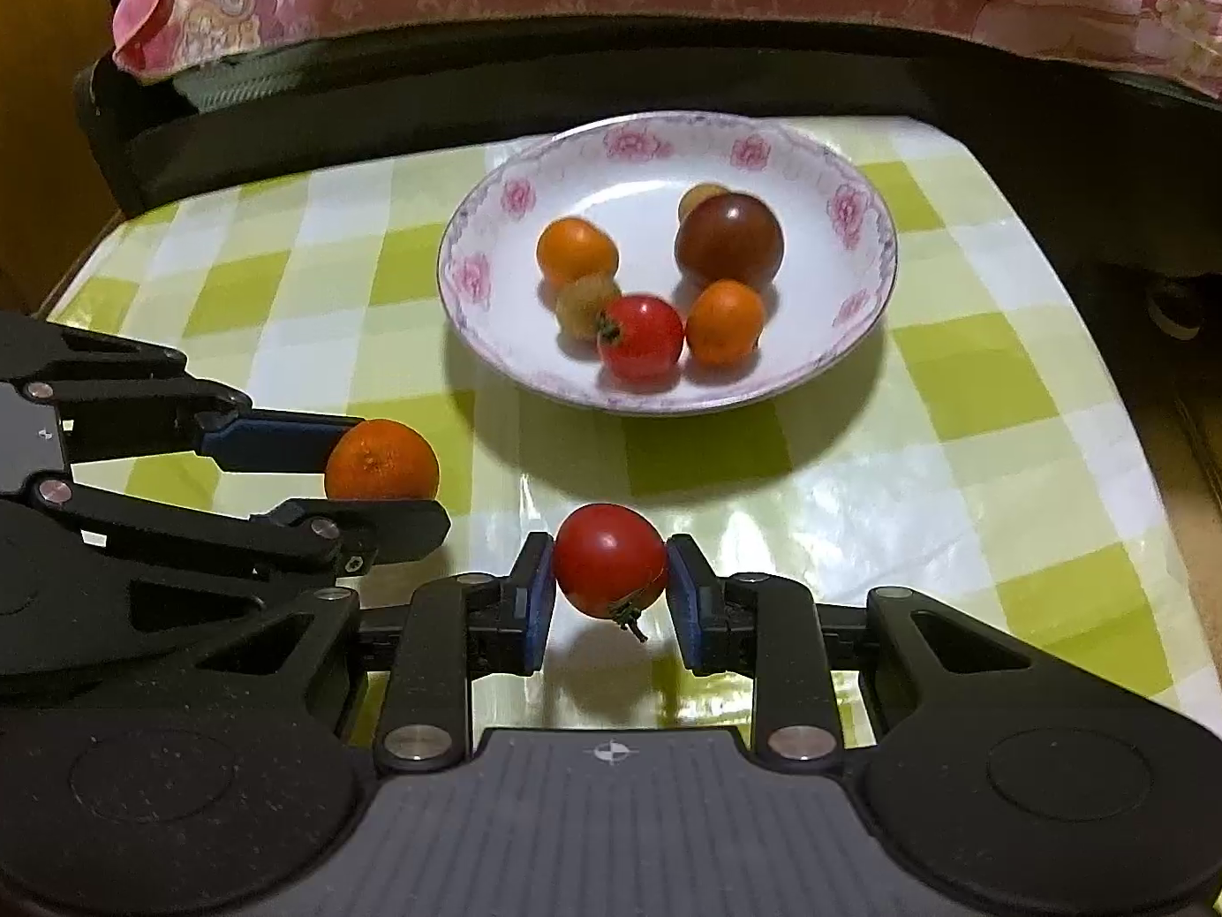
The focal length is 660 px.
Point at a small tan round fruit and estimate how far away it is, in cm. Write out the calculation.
Position in the image: (584, 297)
Edges: (566, 333), (601, 274)
Apparent size = √((601 − 566)² + (333 − 274)²) = 69 px
True size ≈ 2.6 cm
Distance = focal length × true size / apparent size = 660 × 2.6 / 69 = 24.9 cm
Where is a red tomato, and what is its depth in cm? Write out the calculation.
Position in the image: (608, 556)
Edges: (587, 615), (635, 512)
Apparent size = √((635 − 587)² + (615 − 512)²) = 114 px
True size ≈ 2.4 cm
Distance = focal length × true size / apparent size = 660 × 2.4 / 114 = 13.9 cm
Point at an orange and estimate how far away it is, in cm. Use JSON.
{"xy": [378, 460], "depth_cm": 16.8}
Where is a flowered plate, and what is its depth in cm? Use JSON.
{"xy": [622, 173], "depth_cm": 30.8}
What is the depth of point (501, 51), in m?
0.331
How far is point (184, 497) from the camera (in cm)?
22.6
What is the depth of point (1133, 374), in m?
0.555
